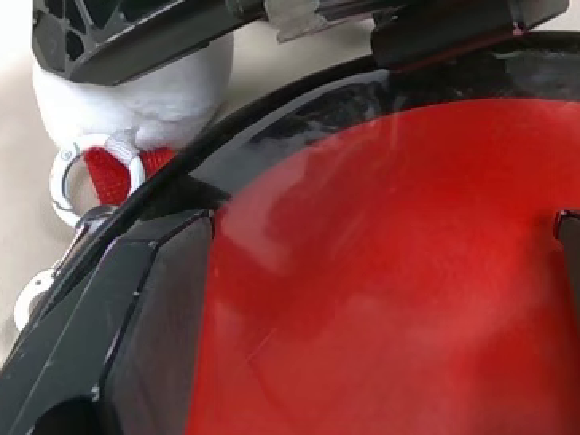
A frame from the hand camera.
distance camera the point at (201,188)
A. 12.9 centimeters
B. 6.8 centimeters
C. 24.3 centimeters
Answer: A.
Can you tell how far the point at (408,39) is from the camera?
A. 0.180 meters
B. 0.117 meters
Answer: B.
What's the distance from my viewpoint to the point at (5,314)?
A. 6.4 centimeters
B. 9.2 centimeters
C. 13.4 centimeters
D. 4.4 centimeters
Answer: C.
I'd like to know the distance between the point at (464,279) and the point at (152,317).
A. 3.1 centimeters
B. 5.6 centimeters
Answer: B.
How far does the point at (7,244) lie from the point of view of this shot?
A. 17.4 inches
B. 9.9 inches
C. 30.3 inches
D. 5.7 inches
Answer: D.
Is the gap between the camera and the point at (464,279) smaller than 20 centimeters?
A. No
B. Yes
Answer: B.
